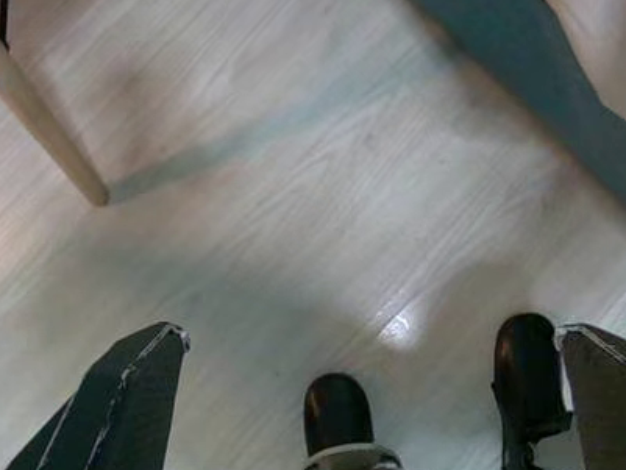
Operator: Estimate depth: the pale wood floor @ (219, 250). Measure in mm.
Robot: The depth is 660 mm.
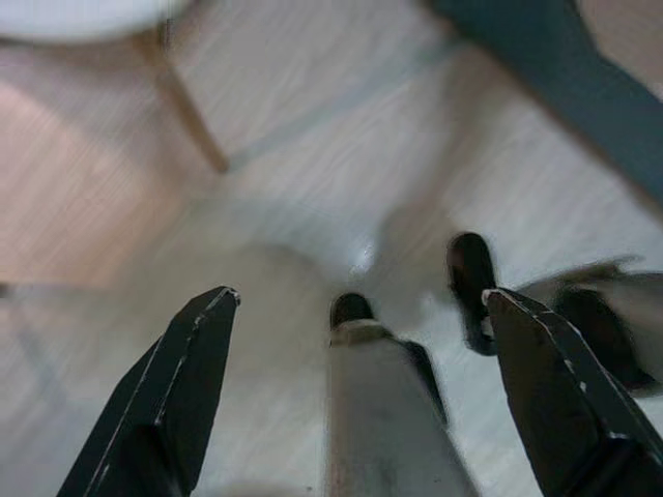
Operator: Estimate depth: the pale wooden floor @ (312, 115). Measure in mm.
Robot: The depth is 616 mm.
